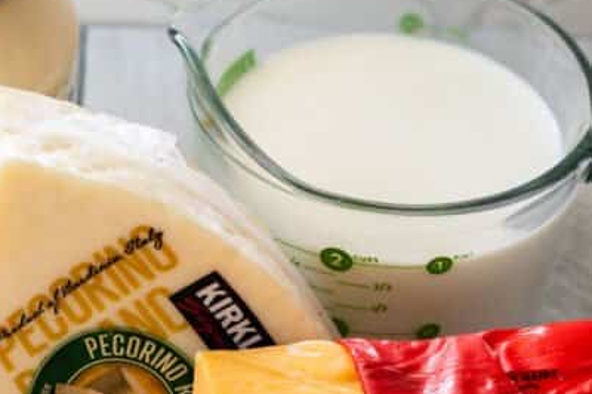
Is the milk in measuring cup's width under 20 cm? Reply YES or NO. Answer: YES
Range to the milk in measuring cup? Roughly is fine. Reply in plain English. Answer: The camera is 94 cm from the milk in measuring cup.
distance the milk in measuring cup at pixel (404, 160) and the plastic wrapped cheese at pixel (73, 317)
Roughly is fine. Reply in plain English. Answer: About 14 cm apart.
